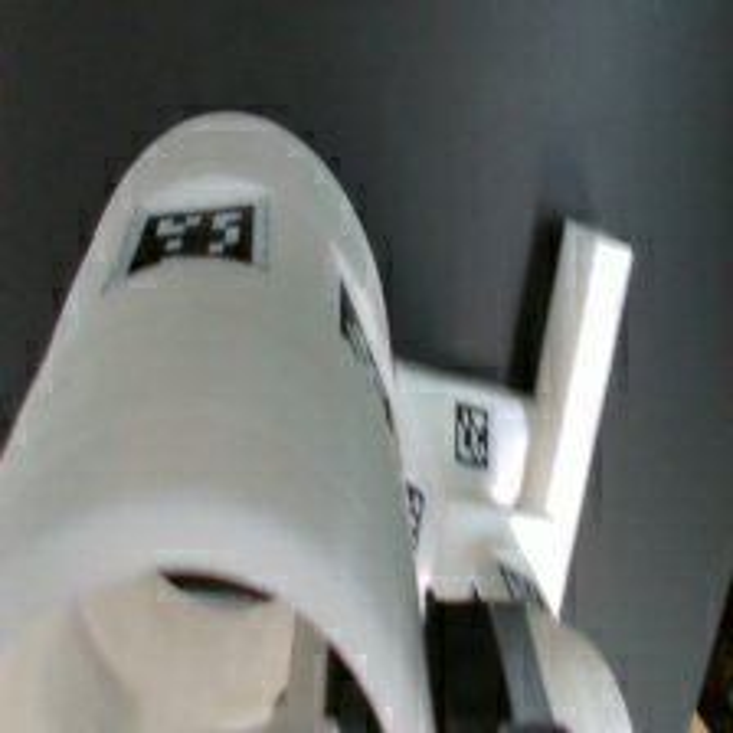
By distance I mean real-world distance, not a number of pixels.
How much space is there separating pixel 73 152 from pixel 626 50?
280 millimetres

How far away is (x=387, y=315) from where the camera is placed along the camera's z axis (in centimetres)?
28.1

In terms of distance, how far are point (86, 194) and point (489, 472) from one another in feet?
0.71

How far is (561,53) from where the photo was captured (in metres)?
0.27

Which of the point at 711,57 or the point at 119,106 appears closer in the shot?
the point at 119,106

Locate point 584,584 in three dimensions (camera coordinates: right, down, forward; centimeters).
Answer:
(13.8, 8.2, 33.7)

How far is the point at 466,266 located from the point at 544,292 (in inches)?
1.91

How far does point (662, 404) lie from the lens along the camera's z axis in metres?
0.32

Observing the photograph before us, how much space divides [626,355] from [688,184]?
64mm

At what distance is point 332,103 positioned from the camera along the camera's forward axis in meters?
0.26

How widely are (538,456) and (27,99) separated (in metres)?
0.28

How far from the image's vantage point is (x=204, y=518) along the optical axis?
0.08m

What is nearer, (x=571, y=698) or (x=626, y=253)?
(x=571, y=698)

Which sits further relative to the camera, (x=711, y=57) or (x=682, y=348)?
(x=682, y=348)

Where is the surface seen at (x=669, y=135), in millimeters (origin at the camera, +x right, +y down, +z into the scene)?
(167, -71, 291)

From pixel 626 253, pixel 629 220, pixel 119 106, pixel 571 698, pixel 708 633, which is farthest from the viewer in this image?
pixel 708 633

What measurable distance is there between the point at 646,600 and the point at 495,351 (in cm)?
15.6

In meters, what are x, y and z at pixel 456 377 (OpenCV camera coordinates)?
(0.048, 0.006, 0.293)

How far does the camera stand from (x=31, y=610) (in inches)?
3.04

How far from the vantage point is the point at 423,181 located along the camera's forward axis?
27.1cm

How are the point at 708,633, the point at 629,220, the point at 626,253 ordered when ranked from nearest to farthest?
the point at 626,253 < the point at 629,220 < the point at 708,633

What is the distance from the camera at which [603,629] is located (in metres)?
0.35

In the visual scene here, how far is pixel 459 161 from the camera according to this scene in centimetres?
27.3
